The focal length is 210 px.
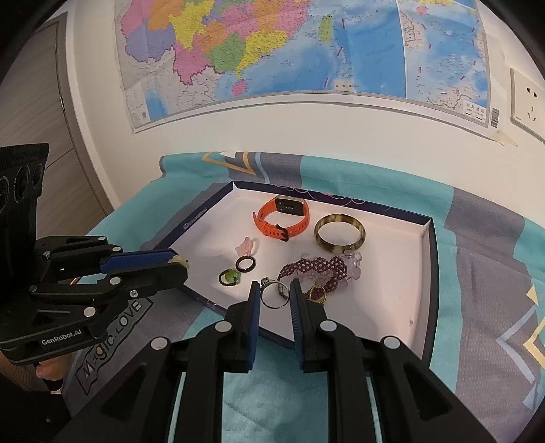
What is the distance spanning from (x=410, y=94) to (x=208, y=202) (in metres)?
0.331

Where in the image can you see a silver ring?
[269,303]

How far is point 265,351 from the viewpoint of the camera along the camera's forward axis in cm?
15.6

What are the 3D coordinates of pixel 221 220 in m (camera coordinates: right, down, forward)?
(-0.075, -0.022, 0.298)

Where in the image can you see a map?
[272, 50]

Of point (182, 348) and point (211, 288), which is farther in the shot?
point (211, 288)

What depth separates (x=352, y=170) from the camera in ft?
0.966

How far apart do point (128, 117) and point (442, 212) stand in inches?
35.32

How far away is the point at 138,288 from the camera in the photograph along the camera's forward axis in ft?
0.327

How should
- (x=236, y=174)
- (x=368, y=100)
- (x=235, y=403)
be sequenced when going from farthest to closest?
1. (x=236, y=174)
2. (x=368, y=100)
3. (x=235, y=403)

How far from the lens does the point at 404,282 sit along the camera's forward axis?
17.9 centimetres

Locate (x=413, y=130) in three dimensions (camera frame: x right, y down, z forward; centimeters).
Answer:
(19.6, -14.8, 21.7)

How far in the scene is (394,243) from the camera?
8.59 inches

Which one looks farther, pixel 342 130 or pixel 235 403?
pixel 342 130

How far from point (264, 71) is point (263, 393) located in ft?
1.356

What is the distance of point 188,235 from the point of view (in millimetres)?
266

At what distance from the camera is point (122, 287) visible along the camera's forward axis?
92 mm

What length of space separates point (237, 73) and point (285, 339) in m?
0.397

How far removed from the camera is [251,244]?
0.245 metres

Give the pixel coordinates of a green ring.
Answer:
(231, 275)

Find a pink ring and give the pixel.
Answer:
(246, 247)
